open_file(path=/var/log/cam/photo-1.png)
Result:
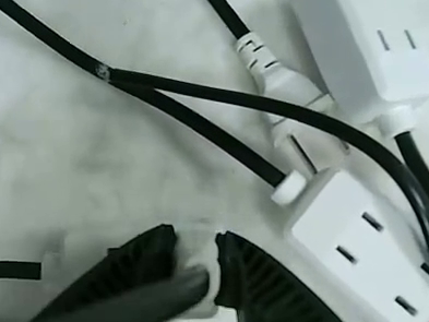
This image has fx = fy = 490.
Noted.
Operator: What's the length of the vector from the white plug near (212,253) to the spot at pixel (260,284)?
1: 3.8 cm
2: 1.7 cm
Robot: 2: 1.7 cm
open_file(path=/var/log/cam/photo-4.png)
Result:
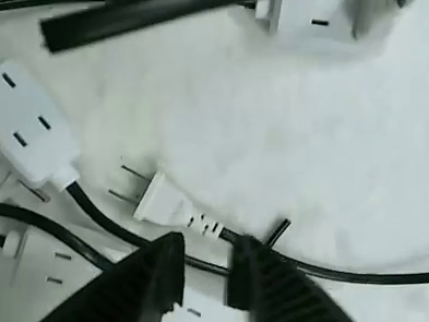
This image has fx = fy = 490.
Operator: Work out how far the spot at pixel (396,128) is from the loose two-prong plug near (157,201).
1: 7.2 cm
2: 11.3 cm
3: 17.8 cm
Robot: 2: 11.3 cm
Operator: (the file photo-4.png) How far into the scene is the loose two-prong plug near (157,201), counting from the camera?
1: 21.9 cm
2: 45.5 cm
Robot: 1: 21.9 cm
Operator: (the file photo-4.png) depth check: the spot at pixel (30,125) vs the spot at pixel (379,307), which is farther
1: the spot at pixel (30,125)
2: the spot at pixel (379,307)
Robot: 2: the spot at pixel (379,307)
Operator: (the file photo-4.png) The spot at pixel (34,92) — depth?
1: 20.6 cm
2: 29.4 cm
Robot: 1: 20.6 cm
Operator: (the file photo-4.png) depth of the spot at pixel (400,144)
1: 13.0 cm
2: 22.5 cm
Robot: 2: 22.5 cm
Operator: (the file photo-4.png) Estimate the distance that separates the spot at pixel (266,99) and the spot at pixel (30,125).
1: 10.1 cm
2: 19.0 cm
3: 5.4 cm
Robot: 1: 10.1 cm
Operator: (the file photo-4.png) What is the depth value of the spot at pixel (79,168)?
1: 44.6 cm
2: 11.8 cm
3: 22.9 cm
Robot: 3: 22.9 cm
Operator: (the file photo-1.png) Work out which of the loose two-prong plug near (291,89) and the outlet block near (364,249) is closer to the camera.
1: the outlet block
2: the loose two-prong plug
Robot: 1: the outlet block
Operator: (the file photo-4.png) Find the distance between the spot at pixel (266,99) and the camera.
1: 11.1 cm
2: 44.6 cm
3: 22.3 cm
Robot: 3: 22.3 cm
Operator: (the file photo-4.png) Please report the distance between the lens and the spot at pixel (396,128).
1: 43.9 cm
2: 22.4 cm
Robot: 2: 22.4 cm
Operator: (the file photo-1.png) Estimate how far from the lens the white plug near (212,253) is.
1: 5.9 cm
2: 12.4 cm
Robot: 2: 12.4 cm
